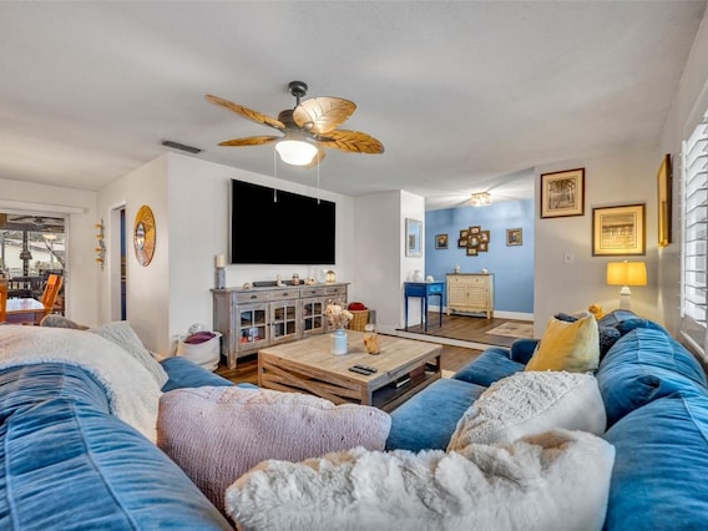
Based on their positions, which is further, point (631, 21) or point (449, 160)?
point (449, 160)

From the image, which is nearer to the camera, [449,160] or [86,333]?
[86,333]

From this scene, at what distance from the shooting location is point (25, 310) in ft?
10.8

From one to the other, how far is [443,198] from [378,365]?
13.8 feet

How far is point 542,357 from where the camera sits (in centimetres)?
151

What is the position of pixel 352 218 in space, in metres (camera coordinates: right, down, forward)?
(-0.02, -0.80, 5.61)

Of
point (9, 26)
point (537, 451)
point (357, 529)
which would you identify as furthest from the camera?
point (9, 26)

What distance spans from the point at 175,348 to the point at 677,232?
4260 millimetres

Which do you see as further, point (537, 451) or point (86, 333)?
point (86, 333)

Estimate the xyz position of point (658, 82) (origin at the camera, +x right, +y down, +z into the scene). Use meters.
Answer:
(1.91, -1.14, 2.01)

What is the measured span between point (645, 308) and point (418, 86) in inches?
120

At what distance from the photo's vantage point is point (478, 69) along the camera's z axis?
189cm

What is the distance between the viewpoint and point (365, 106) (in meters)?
2.35

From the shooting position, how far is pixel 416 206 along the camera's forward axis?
5.47m

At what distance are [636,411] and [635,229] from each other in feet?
10.7

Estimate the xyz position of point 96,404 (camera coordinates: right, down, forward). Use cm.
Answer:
(-62, 34, 81)

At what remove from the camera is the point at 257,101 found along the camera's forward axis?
2285 mm

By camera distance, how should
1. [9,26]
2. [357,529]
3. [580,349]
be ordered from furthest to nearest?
1. [9,26]
2. [580,349]
3. [357,529]

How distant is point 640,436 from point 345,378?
1537mm

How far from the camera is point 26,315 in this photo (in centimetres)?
356

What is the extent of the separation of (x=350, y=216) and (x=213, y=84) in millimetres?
3622

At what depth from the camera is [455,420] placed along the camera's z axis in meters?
1.36

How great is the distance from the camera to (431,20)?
152 centimetres
